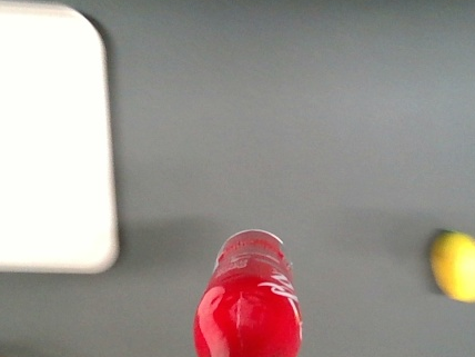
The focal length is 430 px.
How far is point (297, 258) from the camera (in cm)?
49.9
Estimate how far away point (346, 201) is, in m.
0.479
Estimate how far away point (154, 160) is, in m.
0.446
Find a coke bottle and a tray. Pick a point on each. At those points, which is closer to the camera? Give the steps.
Coke bottle: at (248, 314), depth ≈ 16.1 cm
Tray: at (3, 130), depth ≈ 42.1 cm
Comparison: 16.1 < 42.1
Closer to the camera: coke bottle
